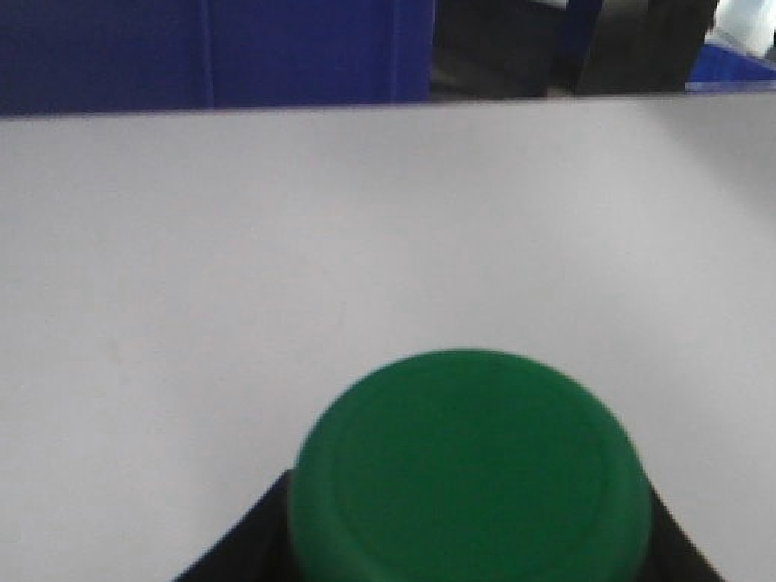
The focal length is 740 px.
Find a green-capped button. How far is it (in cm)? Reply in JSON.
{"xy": [471, 505], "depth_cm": 7.3}
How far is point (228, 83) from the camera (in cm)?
39.2
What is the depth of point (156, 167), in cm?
28.4
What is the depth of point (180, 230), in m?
0.257
